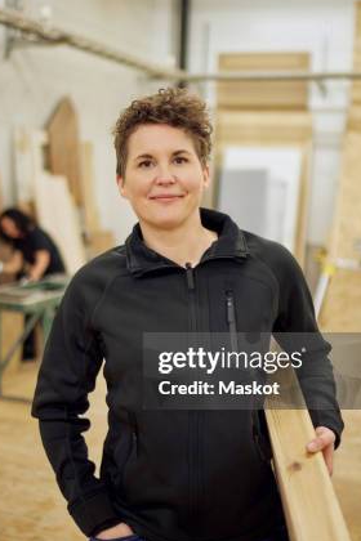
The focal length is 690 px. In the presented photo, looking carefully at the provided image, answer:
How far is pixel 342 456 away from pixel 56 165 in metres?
3.96

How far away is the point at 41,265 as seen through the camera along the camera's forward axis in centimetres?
529

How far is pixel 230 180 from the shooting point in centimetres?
760

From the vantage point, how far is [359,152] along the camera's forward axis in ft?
24.4

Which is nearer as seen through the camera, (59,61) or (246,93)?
(59,61)

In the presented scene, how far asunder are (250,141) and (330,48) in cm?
138

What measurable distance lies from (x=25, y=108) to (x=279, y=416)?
5346mm

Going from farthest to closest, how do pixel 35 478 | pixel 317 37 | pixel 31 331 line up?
pixel 317 37
pixel 31 331
pixel 35 478

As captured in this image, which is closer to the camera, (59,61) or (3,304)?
(3,304)

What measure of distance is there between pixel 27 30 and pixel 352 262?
11.1ft

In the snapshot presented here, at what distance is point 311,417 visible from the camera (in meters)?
1.29

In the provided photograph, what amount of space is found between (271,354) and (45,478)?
241 cm

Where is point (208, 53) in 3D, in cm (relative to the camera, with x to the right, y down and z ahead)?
(33, -264, 821)

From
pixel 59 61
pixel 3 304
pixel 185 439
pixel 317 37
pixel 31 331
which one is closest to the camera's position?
pixel 185 439

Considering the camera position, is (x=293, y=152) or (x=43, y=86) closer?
(x=43, y=86)

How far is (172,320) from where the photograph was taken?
1258 mm

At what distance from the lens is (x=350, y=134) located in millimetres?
7493

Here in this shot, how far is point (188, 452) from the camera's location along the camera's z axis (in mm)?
1246

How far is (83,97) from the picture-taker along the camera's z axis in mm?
6934

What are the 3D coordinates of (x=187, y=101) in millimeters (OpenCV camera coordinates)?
(13, -322, 1289)

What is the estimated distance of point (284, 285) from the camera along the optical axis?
1349 millimetres

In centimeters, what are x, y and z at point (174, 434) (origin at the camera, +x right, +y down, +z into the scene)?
(-1, 29, 125)

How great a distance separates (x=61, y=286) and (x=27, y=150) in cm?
155
